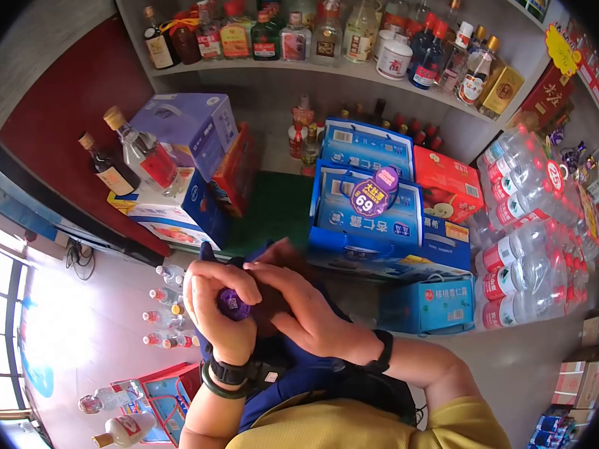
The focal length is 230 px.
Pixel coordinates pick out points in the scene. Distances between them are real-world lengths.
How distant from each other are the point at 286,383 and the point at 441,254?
0.48m

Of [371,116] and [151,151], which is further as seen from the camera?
[371,116]

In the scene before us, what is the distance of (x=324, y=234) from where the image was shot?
0.44m

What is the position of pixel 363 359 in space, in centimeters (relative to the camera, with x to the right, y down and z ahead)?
(8.6, 17.9, 25.9)

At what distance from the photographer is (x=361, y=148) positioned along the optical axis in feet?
1.70

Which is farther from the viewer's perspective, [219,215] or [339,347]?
[219,215]

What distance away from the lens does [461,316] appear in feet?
1.69

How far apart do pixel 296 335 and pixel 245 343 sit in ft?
0.19

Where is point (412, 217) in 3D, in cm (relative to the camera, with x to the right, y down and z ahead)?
(24.4, -1.6, 45.4)

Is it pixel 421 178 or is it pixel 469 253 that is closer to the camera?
pixel 421 178

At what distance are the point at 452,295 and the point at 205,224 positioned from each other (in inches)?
28.44

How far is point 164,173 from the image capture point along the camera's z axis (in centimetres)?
37.7

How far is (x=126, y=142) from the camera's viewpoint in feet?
0.96

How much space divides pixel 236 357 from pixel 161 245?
2.255ft

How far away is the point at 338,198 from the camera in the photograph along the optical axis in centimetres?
46.2

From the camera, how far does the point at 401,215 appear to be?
45.0 cm

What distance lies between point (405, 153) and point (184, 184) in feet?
1.75

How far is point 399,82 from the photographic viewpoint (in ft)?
1.42

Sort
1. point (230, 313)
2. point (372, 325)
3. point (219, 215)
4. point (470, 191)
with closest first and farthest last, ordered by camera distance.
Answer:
1. point (230, 313)
2. point (470, 191)
3. point (219, 215)
4. point (372, 325)

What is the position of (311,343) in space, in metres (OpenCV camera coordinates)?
(0.014, 0.136, 0.239)

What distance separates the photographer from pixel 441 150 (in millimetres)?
690

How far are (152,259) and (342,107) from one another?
36.44 inches

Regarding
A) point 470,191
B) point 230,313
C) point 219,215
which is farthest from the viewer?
point 219,215
